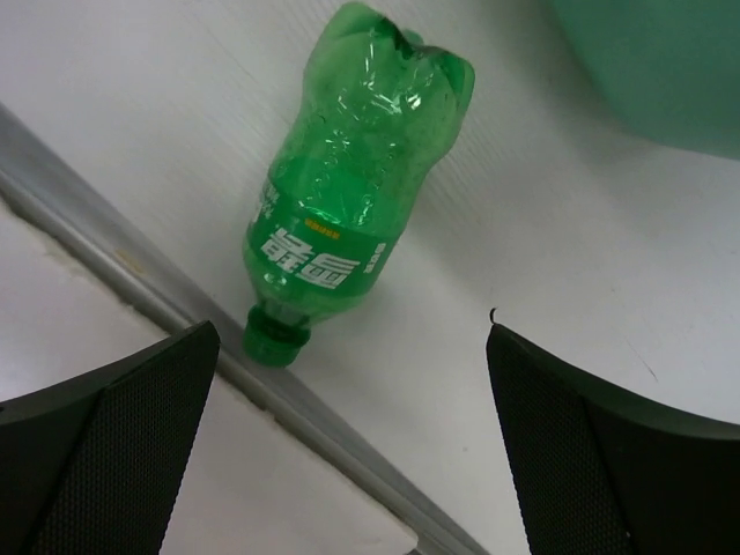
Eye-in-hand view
- camera proximity the green bottle at <348, 221> vs the surface at <487, 34>: The green bottle at <348, 221>
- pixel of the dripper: Dripper not found
